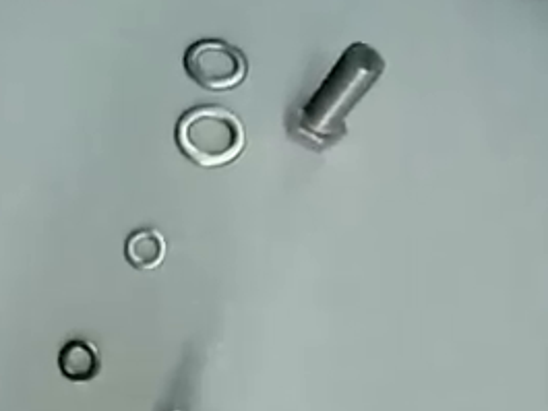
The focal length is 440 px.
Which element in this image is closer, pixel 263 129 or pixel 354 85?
pixel 354 85

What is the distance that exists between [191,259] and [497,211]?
0.208 metres

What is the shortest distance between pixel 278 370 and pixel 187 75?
0.531 feet

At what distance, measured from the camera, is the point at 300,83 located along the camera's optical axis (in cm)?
25.3

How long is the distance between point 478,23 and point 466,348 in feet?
0.924

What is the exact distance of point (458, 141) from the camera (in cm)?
27.9

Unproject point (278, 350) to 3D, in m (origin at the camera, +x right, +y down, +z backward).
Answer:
(0.004, 0.067, -0.198)

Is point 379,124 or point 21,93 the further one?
point 379,124

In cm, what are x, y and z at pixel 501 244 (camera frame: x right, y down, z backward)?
(15.5, 1.9, -26.5)

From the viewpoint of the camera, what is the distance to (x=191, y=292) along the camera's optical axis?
194mm

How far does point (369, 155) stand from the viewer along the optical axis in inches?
9.83

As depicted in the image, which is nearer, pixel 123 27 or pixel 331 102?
pixel 331 102

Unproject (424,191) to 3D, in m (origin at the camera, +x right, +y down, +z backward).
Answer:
(0.092, -0.011, -0.255)

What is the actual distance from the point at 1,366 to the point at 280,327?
13.2 cm

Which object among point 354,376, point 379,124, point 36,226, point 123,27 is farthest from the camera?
point 379,124

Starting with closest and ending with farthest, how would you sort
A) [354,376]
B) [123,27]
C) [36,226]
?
1. [36,226]
2. [354,376]
3. [123,27]

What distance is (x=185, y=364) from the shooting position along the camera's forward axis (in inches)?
7.19

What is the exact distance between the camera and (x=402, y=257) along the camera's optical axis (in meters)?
0.235

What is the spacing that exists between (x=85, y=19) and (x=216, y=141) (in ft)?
0.368

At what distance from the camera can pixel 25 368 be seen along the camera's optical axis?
6.29 inches

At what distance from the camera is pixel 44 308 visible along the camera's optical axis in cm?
17.1

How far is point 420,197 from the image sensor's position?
25.2 centimetres

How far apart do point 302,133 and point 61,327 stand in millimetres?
155
